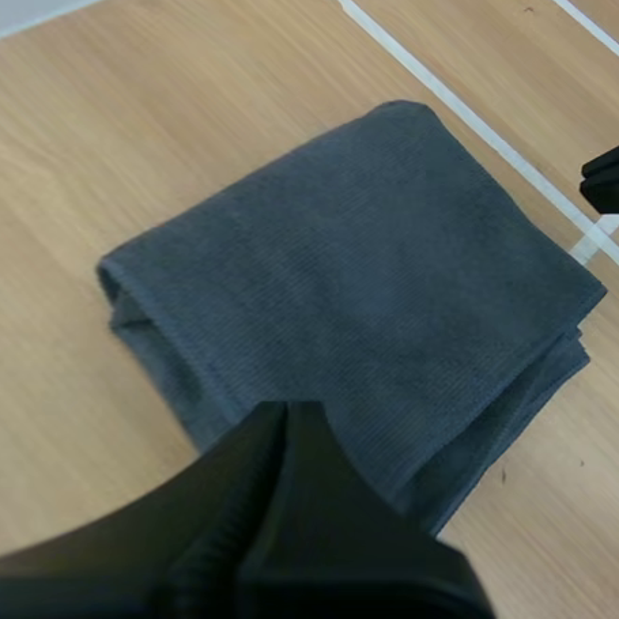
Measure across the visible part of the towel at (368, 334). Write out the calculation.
Real size ≈ 18.7 cm
Opposite edges: (226, 189), (494, 462)
Size in pixels = √((494 - 226)² + (462 - 189)²) = 383 px
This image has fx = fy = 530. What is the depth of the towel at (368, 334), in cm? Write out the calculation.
Depth = focal length · real size / size in pixels = 530 · 18.7 / 383 = 25.9 cm
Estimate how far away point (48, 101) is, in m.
0.33
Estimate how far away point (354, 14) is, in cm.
40.4
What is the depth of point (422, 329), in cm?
26.0
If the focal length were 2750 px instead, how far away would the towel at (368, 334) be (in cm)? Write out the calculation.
Depth = focal length · real size / size in pixels = 2750 · 18.7 / 383 = 134.3 cm
